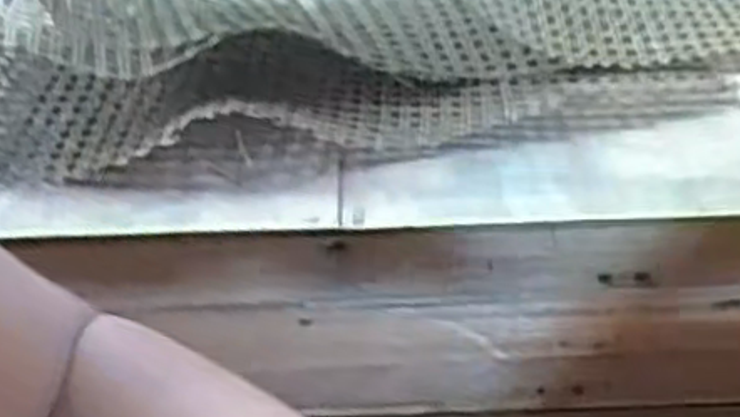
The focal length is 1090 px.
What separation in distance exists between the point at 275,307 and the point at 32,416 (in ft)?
1.172

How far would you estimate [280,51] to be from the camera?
0.776 m

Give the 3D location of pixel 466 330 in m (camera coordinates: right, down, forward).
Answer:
(0.063, 0.080, 0.713)

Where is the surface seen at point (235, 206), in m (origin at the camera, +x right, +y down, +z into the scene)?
(-0.083, -0.001, 0.676)

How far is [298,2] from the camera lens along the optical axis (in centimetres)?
89.7

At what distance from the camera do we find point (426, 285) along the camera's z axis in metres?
0.684

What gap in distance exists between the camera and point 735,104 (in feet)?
2.492

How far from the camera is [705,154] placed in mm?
708

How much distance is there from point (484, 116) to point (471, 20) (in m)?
0.126

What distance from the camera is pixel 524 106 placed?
29.74 inches

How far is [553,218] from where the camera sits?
670 millimetres

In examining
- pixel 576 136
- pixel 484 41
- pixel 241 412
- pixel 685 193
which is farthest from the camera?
pixel 484 41

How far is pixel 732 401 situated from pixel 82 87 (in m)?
0.515

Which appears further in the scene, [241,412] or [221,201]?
[221,201]

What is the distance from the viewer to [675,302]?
27.63 inches

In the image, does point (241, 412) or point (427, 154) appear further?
point (427, 154)

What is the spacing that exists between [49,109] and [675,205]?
44.0cm

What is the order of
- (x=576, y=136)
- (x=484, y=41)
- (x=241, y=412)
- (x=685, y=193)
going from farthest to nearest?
1. (x=484, y=41)
2. (x=576, y=136)
3. (x=685, y=193)
4. (x=241, y=412)

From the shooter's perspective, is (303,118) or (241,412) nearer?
(241,412)

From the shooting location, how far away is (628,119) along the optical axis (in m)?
0.759

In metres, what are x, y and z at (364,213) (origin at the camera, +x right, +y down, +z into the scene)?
(-0.004, 0.003, 0.675)

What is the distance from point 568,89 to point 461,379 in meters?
0.224

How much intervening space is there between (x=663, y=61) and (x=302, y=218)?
0.323 metres
